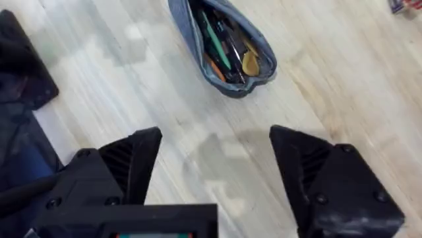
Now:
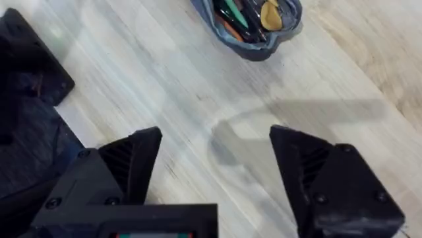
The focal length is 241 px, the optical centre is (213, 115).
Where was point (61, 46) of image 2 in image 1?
[52, 55]
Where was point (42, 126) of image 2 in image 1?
[0, 123]
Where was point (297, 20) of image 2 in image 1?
[272, 71]
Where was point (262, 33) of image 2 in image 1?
[242, 76]
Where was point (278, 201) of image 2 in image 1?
[238, 225]
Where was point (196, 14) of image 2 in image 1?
[187, 49]
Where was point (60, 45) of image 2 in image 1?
[51, 53]
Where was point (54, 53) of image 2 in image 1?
[43, 59]
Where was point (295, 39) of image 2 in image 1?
[269, 85]
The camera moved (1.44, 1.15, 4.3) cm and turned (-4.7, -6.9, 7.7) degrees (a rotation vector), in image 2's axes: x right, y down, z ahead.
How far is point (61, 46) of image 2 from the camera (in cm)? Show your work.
Match in image 1: (52, 55)
Lens distortion: small
Corrected for the turn = (52, 55) rotated by (4.7, 6.9, -7.7) degrees = (81, 58)
Disparity in x = 81 - 61 = 20 px
Pixels from centre = 81 - 213 = -132 px
Depth = (focal length * move right - pixels from centre * move ahead) / disparity = (241 * 1.44 - (-132) * 4.3) / 20 = (347.04 - (-567.6)) / 20 = 914.64 / 20 = 45.7 cm
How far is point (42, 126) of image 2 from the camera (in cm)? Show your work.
Match in image 1: (0, 123)
Lens distortion: small
Corrected for the turn = (0, 123) rotated by (4.7, 6.9, -7.7) degrees = (49, 127)
Disparity in x = 49 - 42 = 7 px, too small to triangulate
Depth: about 155.8 cm
